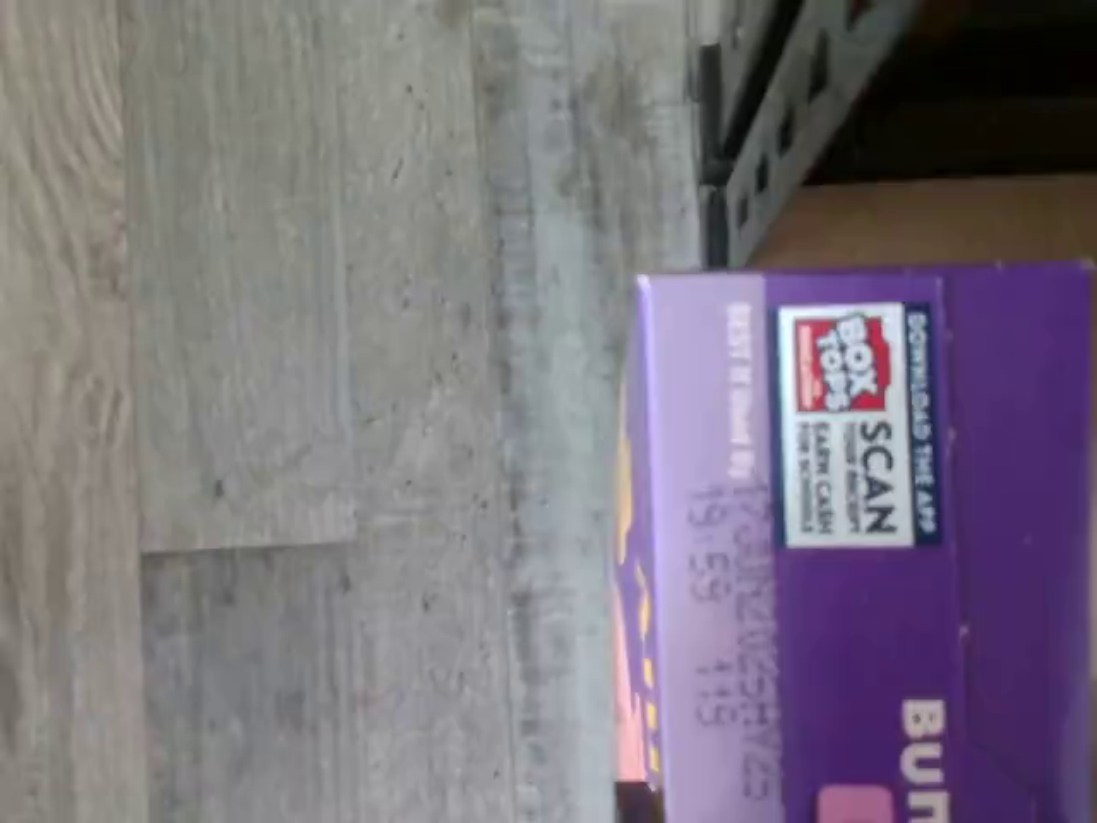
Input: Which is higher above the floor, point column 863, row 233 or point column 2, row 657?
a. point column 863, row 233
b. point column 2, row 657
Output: a.
